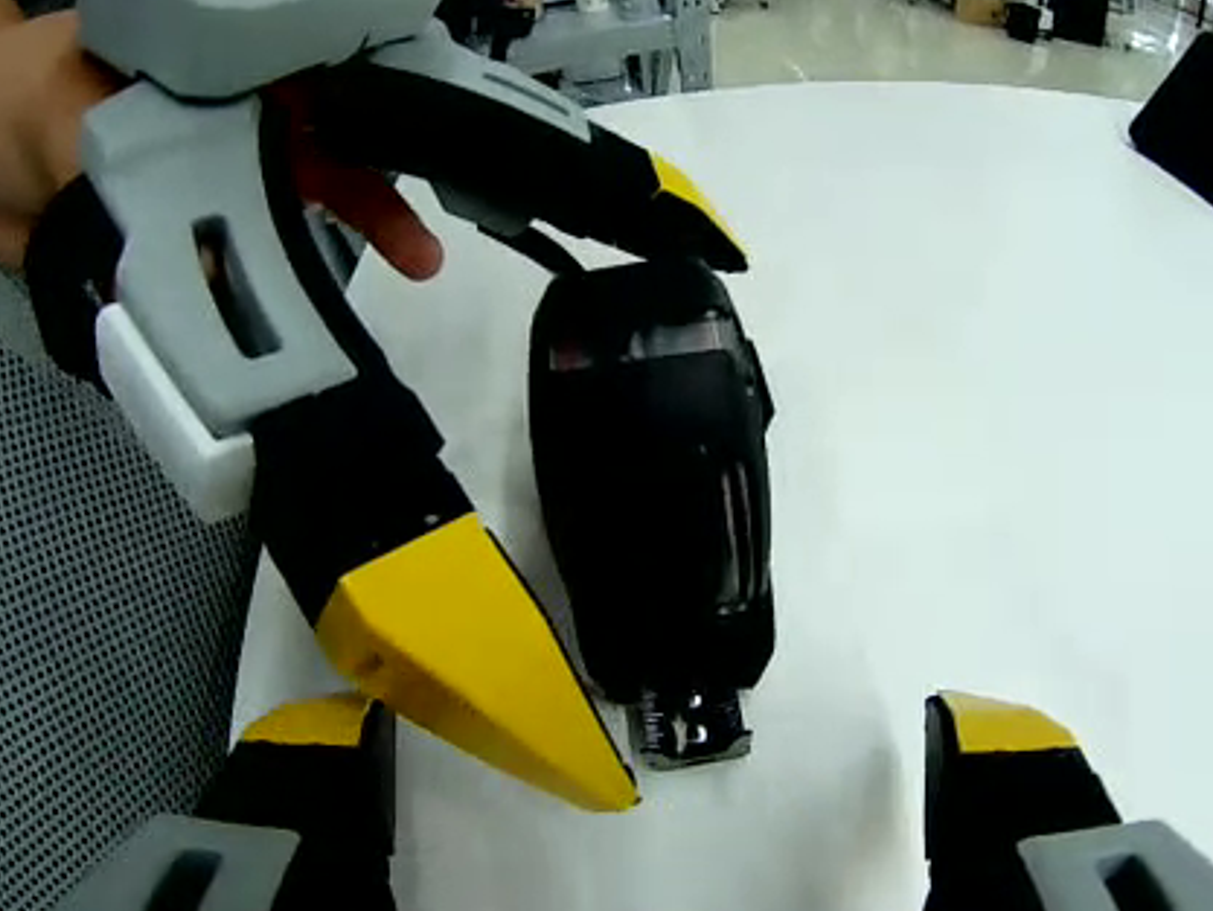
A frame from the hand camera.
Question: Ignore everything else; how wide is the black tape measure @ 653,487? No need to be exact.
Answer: 4 centimeters

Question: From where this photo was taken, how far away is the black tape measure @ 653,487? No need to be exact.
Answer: 11 centimeters

